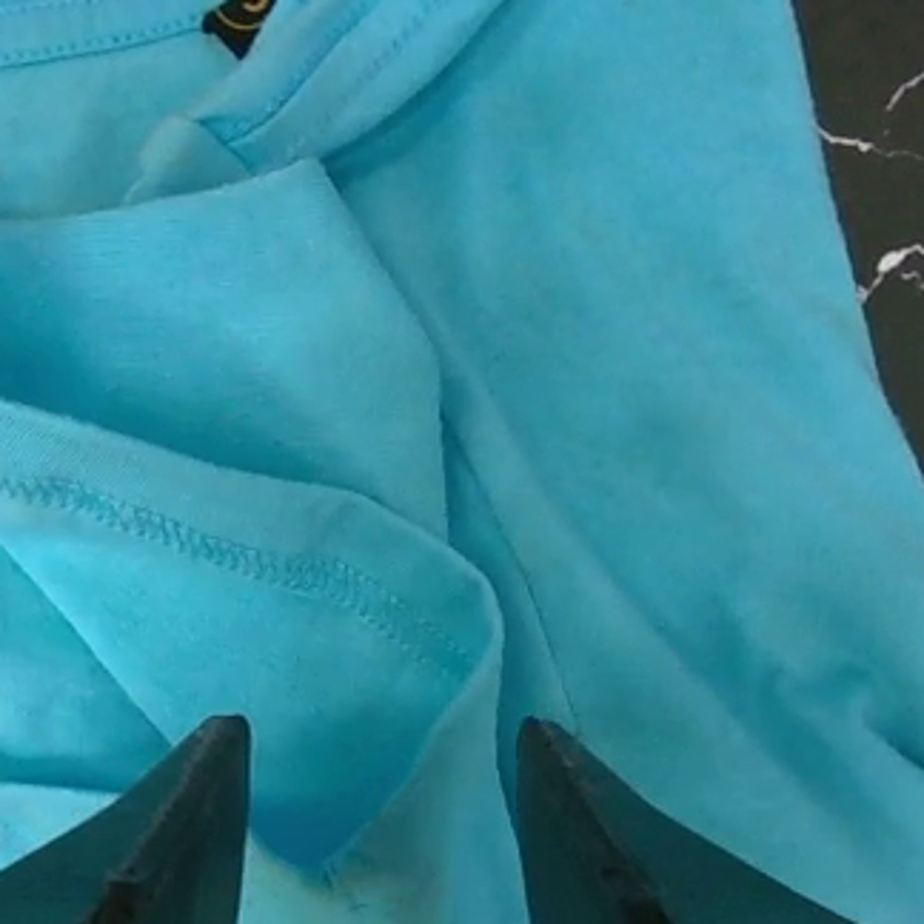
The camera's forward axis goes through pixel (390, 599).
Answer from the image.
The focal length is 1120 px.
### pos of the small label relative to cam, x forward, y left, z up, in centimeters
18.4, 2.4, 9.7

